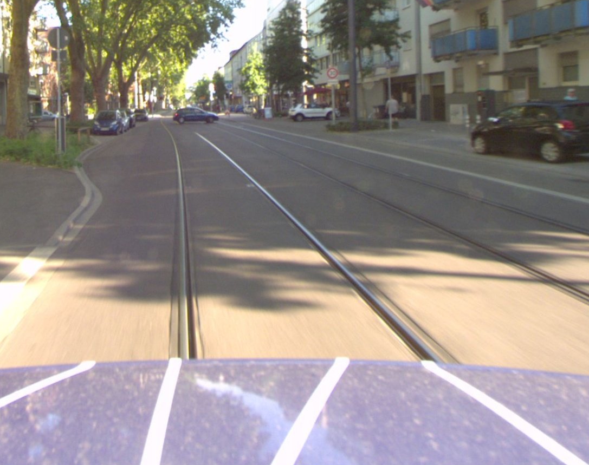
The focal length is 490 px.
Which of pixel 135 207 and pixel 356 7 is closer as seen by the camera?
pixel 135 207

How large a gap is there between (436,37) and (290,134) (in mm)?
10790

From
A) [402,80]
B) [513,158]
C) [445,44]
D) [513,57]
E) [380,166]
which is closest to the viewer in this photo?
[380,166]

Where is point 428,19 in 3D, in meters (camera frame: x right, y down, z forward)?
(8.01, -12.86, 30.57)

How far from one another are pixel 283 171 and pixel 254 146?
762 cm

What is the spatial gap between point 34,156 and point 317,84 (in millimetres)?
45853

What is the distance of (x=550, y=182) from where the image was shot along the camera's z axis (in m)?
12.0

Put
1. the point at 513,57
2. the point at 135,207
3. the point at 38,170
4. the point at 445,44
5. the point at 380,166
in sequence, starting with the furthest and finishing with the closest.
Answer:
the point at 445,44 → the point at 513,57 → the point at 380,166 → the point at 38,170 → the point at 135,207

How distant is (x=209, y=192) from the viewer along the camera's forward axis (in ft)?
32.0

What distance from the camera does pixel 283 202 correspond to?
8815mm

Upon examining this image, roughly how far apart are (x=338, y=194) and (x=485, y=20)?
21.7 metres

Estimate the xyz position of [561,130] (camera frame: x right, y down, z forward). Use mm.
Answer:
(5925, -2482, 12858)

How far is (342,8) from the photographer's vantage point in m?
27.7

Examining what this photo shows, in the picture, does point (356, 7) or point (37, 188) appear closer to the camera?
point (37, 188)

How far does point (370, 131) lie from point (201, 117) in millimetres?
20201

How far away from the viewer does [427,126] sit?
30029mm

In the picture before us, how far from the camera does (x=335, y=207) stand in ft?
28.2

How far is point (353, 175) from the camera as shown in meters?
12.3

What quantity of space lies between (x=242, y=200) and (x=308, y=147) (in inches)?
421

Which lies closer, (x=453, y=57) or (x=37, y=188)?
(x=37, y=188)

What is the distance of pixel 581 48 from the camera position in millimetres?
20534

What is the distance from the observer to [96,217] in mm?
7494

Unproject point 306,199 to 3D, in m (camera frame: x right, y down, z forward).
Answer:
(0.15, -0.59, 9.17)
